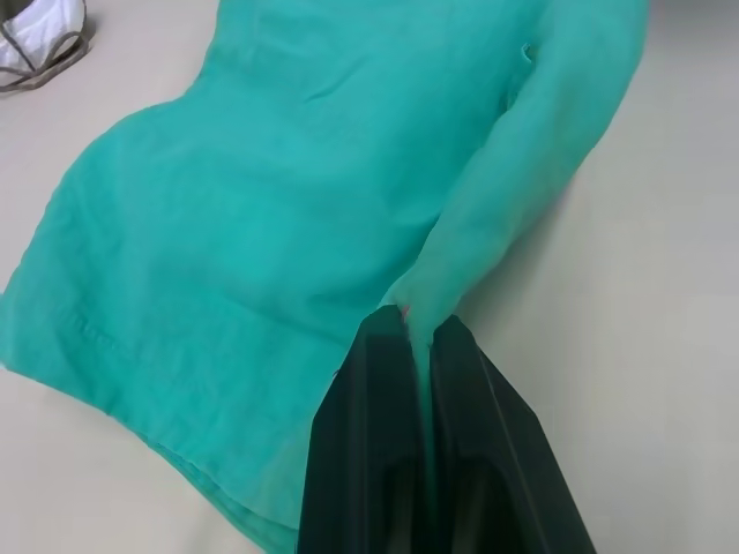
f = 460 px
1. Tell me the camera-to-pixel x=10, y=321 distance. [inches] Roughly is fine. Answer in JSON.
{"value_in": 7}
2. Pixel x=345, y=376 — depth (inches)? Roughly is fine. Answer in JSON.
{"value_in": 3}
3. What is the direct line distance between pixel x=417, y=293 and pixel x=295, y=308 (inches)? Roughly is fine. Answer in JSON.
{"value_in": 3}
